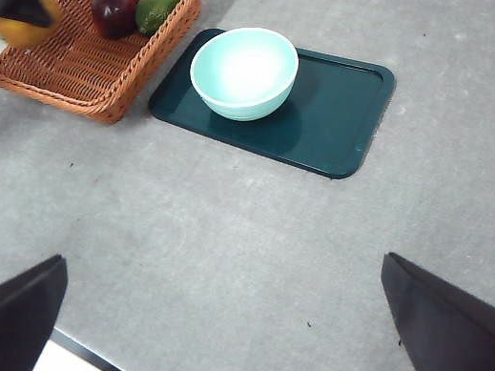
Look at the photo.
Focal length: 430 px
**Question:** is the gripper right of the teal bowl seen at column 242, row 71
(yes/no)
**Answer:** No

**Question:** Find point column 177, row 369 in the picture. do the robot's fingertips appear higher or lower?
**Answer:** Higher

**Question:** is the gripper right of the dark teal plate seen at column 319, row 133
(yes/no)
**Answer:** No

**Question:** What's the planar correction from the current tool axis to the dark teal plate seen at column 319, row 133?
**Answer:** 4.2 in right / 2.7 in down

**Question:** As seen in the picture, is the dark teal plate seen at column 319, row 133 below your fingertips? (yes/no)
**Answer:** No

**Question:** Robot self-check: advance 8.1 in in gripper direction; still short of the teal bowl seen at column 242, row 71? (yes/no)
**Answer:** Yes

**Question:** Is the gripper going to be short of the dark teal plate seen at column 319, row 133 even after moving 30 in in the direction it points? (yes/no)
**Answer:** No

